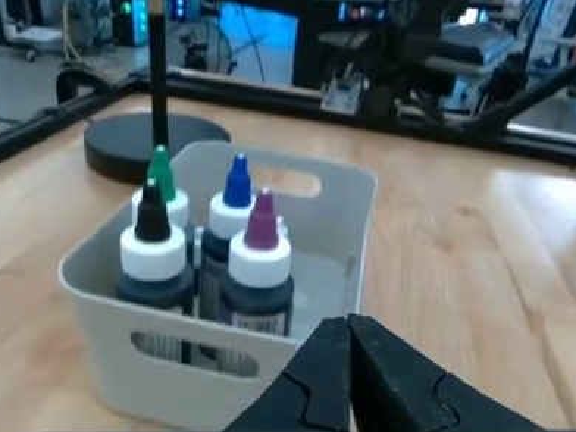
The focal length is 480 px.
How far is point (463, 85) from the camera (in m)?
0.870
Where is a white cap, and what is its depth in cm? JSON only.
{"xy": [153, 260], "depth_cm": 19.5}
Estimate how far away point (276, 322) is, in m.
0.213
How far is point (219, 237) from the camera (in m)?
0.236
